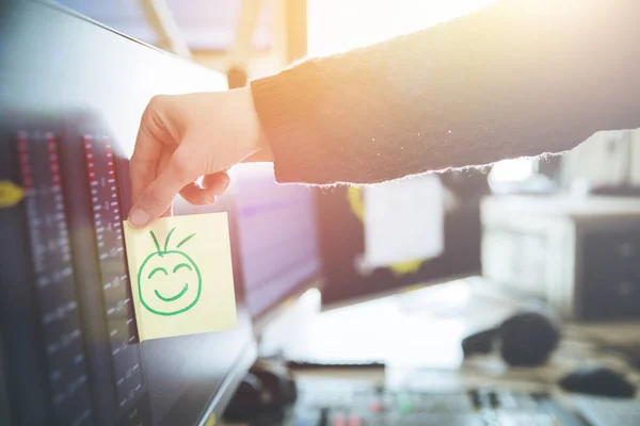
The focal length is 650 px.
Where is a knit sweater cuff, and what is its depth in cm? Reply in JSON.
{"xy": [290, 124], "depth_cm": 44.8}
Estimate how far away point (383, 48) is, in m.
0.451
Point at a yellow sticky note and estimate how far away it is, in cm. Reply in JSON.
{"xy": [181, 276], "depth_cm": 41.6}
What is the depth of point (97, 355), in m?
0.370
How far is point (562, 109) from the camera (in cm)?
46.5
